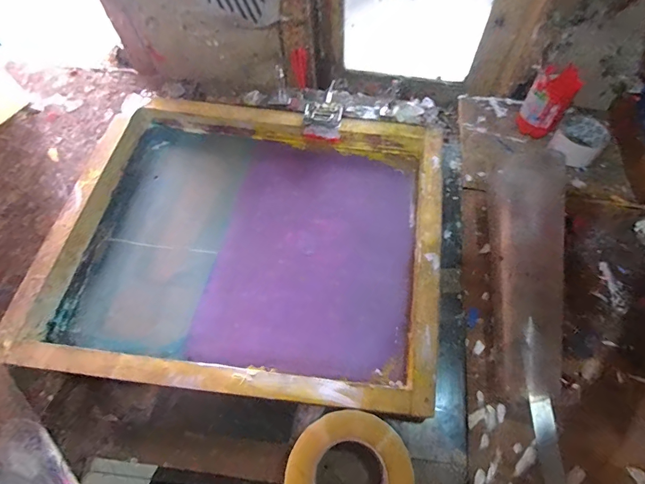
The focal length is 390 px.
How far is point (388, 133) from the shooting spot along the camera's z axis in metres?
0.66

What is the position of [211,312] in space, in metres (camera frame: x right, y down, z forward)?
(-0.154, 0.100, 0.561)

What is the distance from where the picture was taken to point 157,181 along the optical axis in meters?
0.67

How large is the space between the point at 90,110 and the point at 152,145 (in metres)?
0.16

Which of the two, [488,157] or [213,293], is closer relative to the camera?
[213,293]

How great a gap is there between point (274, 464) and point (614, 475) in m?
0.41

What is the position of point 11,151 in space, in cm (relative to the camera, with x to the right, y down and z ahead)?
(-51.8, -15.2, 69.8)

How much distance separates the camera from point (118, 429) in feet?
1.66

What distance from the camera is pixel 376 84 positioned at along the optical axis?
0.88 m

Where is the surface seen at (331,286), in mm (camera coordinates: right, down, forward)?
(15, 66, 576)

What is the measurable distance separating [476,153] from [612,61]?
0.994 ft

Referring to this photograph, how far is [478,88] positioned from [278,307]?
637 millimetres

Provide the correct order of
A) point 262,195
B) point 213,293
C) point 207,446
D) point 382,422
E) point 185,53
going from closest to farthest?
1. point 382,422
2. point 207,446
3. point 213,293
4. point 262,195
5. point 185,53

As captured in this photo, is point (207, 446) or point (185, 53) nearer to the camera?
point (207, 446)

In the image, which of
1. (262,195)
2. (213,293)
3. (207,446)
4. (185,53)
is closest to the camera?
(207,446)

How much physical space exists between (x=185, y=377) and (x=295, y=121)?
17.19 inches

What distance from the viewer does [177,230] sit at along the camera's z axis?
624mm

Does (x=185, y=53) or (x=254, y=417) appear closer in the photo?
(x=254, y=417)

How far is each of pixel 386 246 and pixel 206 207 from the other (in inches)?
11.63

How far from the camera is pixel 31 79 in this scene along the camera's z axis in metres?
0.72

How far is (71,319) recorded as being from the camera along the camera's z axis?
559mm

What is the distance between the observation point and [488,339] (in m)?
0.53

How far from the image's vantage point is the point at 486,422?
1.576 feet
